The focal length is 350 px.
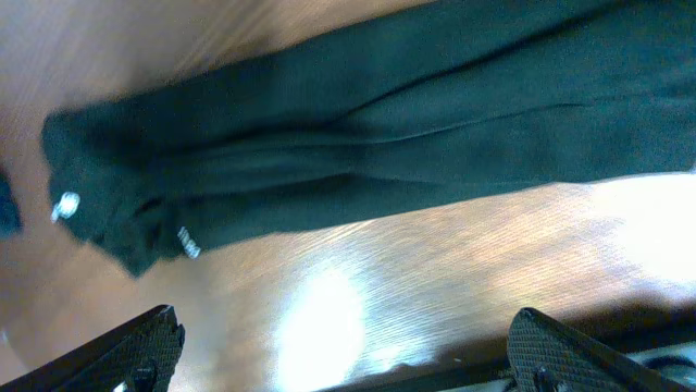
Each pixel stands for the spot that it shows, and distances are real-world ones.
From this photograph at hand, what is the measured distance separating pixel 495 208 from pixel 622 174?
2.86 inches

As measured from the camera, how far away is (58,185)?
0.378 m

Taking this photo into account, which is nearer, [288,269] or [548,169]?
[548,169]

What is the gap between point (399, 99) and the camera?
0.758ft

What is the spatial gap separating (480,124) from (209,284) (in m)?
0.338

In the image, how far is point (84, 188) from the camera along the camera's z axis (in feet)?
1.196

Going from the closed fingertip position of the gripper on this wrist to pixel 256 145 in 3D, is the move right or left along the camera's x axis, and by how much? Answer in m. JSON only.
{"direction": "left", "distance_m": 0.068}

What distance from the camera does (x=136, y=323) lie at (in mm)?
78

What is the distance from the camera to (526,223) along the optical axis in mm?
235

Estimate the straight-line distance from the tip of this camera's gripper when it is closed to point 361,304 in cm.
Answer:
23.2

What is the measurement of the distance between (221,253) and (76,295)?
372 millimetres

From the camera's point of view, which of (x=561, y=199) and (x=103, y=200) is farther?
(x=103, y=200)

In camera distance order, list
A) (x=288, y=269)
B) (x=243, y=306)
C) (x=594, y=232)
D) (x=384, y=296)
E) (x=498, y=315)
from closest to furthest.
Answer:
(x=594, y=232) → (x=498, y=315) → (x=384, y=296) → (x=288, y=269) → (x=243, y=306)

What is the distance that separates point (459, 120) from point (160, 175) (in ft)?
0.860

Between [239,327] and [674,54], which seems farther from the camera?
[239,327]

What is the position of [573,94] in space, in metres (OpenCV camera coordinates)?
(0.130, -0.057, 0.199)

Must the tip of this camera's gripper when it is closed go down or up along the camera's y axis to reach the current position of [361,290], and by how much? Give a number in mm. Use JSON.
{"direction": "down", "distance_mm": 49}

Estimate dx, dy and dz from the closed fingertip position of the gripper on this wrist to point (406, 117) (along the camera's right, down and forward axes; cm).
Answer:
(4.0, -8.6, 13.7)

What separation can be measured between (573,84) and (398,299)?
201 millimetres

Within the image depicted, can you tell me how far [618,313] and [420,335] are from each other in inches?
5.59

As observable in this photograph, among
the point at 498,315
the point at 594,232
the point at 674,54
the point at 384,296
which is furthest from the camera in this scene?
the point at 384,296

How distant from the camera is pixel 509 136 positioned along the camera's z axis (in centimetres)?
21.9

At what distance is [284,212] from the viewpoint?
294mm

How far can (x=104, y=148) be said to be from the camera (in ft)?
1.115

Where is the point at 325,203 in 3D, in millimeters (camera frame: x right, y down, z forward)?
(-15, 6, 275)

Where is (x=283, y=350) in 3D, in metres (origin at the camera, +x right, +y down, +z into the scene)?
(-0.067, 0.170, 0.385)

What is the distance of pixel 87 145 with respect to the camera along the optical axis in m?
0.352
